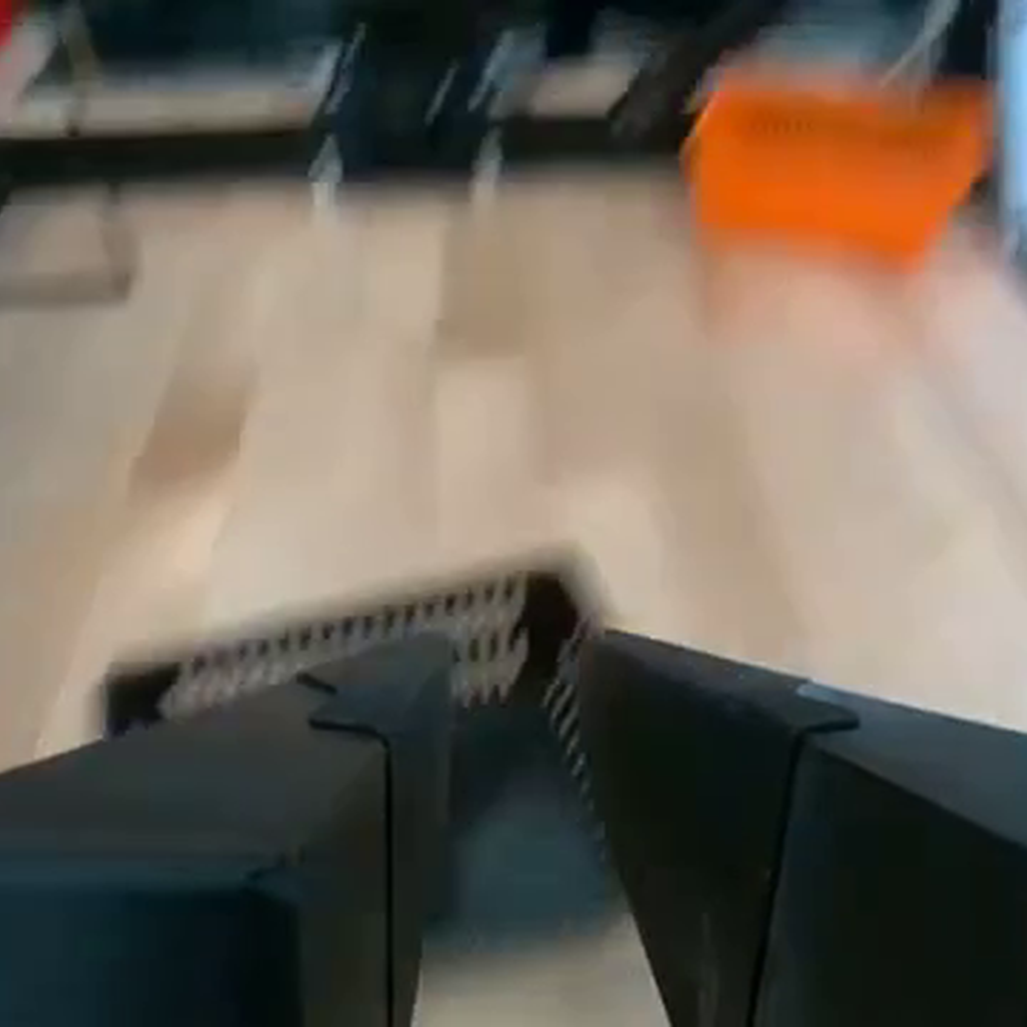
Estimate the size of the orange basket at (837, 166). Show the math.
Physical size ≈ 15.5 cm
Edge pixels: (685, 161), (975, 177)
Apparent size = √((975 - 685)² + (177 - 161)²) = 290 px
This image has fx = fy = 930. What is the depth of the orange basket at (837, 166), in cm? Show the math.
Depth = focal length × physical size / apparent size = 930 × 15.5 / 290 = 49.7 cm
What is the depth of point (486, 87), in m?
0.610
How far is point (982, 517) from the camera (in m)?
0.387
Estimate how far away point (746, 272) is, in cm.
52.9
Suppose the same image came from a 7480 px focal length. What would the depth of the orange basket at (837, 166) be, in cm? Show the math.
Depth = focal length × physical size / apparent size = 7480 × 15.5 / 290 = 399.8 cm
